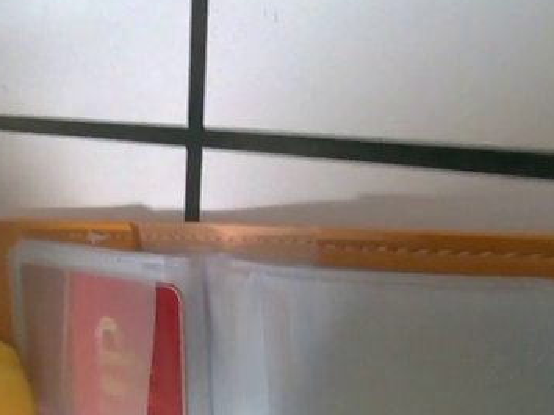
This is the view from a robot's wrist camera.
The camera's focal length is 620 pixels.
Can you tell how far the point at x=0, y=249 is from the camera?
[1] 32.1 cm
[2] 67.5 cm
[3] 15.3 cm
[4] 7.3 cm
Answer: [3] 15.3 cm
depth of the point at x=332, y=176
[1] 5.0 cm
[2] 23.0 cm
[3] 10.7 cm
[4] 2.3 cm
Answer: [3] 10.7 cm
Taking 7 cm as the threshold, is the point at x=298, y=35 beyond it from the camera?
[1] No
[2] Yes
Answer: [2] Yes
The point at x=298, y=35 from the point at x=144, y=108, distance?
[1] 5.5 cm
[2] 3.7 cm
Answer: [2] 3.7 cm
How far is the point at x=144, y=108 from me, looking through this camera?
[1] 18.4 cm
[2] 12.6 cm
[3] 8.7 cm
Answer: [2] 12.6 cm
